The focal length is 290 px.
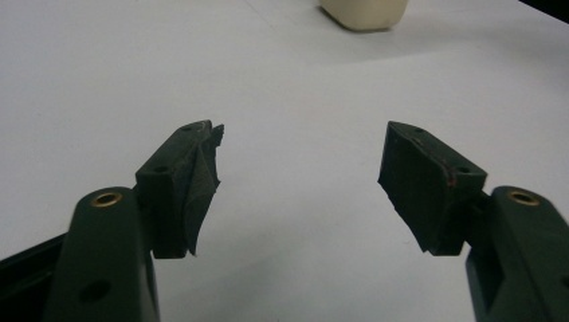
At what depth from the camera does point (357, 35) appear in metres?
0.311

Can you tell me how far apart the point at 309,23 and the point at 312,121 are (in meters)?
0.160

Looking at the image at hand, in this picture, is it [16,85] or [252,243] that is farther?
[16,85]

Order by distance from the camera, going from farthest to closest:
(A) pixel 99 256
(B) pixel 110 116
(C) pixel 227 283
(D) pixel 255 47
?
(D) pixel 255 47 > (B) pixel 110 116 > (C) pixel 227 283 > (A) pixel 99 256

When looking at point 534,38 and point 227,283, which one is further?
point 534,38

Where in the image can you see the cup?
(364, 12)

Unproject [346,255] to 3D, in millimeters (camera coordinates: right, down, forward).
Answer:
(30, 46, 142)

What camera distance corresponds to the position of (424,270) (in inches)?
5.66

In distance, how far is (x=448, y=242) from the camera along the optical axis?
82mm

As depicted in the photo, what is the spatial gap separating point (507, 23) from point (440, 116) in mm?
333

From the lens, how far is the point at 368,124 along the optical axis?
21.3cm

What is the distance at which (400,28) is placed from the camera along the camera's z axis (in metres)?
0.346

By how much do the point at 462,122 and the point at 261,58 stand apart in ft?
0.574

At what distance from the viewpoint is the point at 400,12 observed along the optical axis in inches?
12.44

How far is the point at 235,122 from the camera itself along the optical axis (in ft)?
0.621

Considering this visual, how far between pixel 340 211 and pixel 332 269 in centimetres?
3.3

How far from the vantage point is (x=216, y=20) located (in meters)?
0.278

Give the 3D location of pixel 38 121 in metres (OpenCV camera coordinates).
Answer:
(-0.139, -0.022, 0.162)
